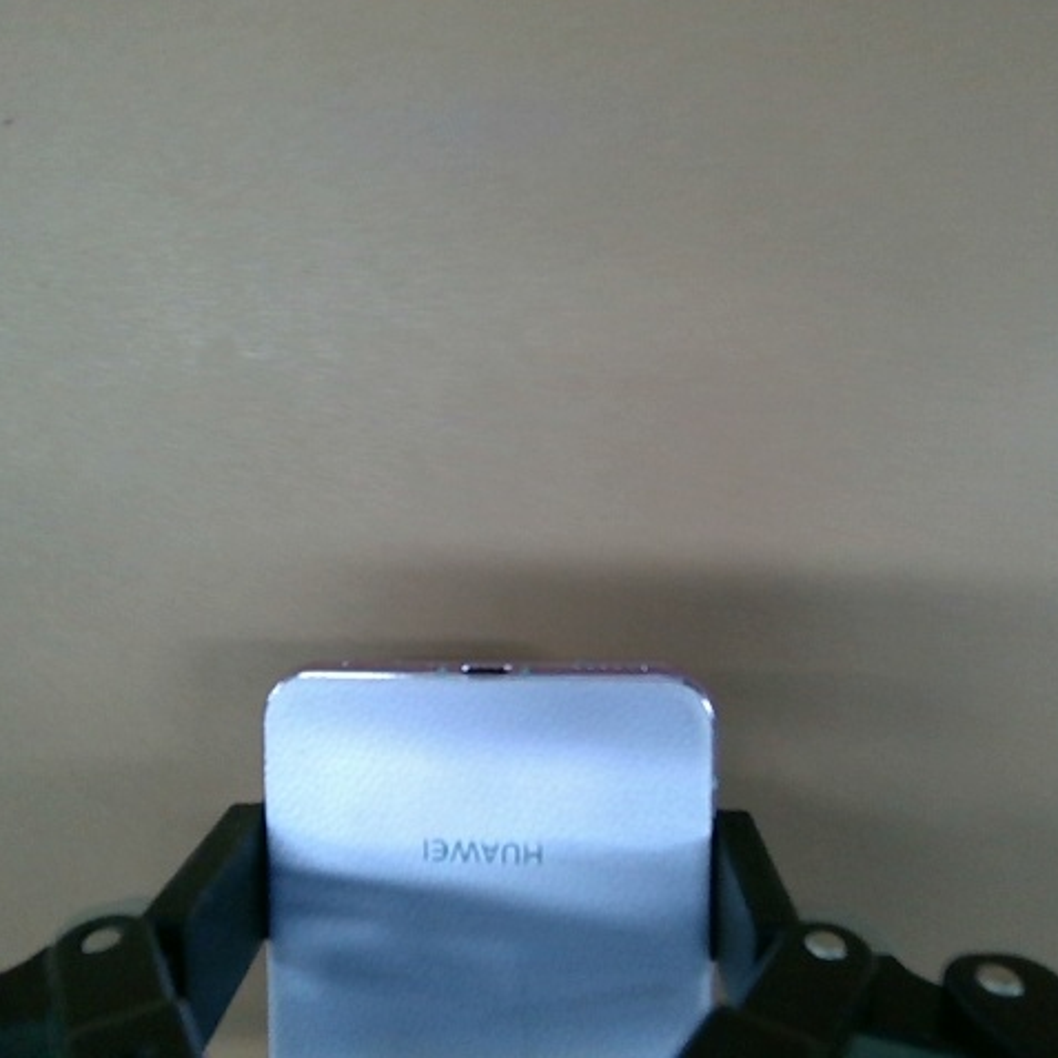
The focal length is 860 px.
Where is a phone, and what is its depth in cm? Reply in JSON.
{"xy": [493, 830], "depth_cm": 13.8}
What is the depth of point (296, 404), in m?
0.178
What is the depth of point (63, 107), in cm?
17.3
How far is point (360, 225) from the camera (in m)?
0.176
